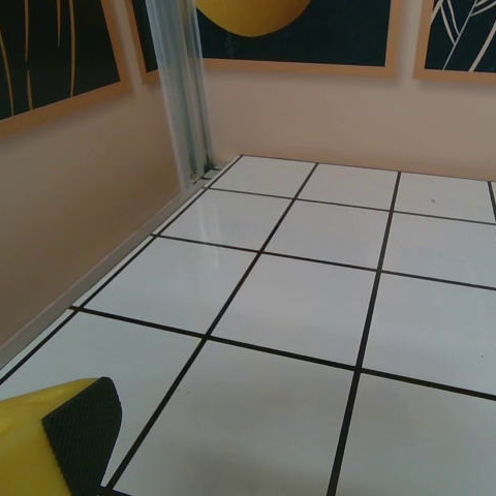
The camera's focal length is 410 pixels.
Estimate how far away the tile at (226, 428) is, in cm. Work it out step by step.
Physical size ≈ 9.4 cm
Endpoints: (161, 415), (334, 452)
Apparent size = √((334 − 161)² + (452 − 415)²) = 177 px
Distance from the camera = focal length × physical size ÷ apparent size = 410 × 9.4 ÷ 177 = 21.8 cm
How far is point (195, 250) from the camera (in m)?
0.350
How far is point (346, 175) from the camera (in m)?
0.476
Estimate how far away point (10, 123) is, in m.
0.299
